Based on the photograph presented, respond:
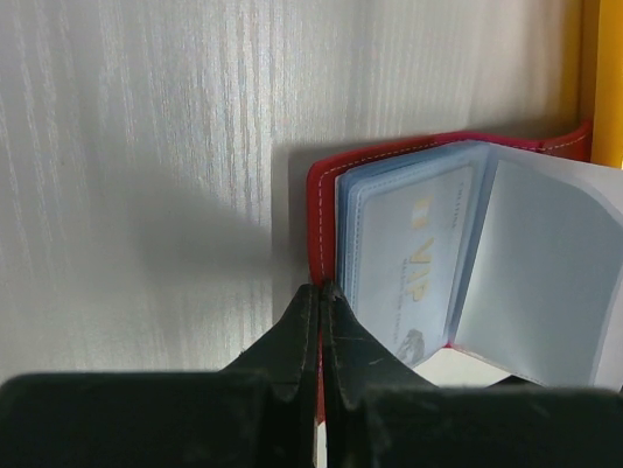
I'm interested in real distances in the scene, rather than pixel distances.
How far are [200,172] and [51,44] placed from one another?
43 mm

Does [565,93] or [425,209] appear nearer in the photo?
[425,209]

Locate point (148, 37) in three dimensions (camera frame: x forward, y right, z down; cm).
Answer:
(10.4, -3.7, -4.5)

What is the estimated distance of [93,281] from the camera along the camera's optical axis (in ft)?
0.394

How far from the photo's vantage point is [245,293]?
147 millimetres

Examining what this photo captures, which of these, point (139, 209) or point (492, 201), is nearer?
point (139, 209)

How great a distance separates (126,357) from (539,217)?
14.4cm

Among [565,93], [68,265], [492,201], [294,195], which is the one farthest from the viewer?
[565,93]

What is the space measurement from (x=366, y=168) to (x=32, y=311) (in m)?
0.099

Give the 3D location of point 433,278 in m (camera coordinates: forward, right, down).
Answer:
(0.170, 0.046, 0.017)

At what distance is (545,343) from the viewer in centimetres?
17.1

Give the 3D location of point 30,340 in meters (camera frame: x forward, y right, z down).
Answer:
(0.118, -0.073, 0.027)

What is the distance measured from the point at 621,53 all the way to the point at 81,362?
8.18 inches

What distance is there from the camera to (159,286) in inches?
5.14

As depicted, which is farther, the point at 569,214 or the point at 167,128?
the point at 569,214

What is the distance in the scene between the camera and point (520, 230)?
0.165 meters

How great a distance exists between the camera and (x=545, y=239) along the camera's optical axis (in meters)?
0.161

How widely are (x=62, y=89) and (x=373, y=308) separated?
0.111m

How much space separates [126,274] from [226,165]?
40 mm

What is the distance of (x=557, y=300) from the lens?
0.537 ft

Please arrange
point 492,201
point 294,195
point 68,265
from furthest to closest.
point 492,201 → point 294,195 → point 68,265

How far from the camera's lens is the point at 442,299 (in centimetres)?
18.0

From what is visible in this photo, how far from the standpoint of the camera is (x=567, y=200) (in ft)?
0.499
